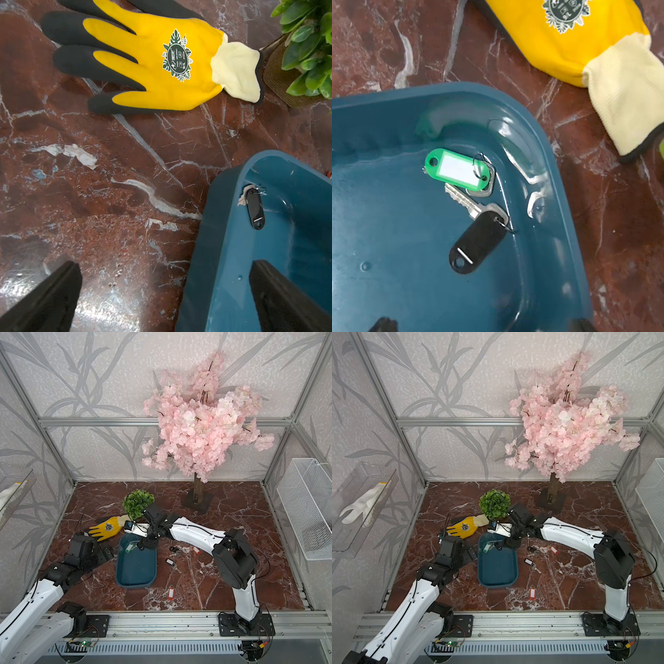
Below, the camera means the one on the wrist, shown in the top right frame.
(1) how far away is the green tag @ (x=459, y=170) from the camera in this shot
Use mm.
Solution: 196 mm.
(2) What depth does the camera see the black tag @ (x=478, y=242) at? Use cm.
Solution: 19.2 cm.
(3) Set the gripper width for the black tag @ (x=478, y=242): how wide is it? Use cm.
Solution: 2.3 cm.
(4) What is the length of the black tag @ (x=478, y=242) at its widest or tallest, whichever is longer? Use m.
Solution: 0.048 m.
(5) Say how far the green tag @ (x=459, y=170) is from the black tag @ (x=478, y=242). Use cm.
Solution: 5.0 cm.
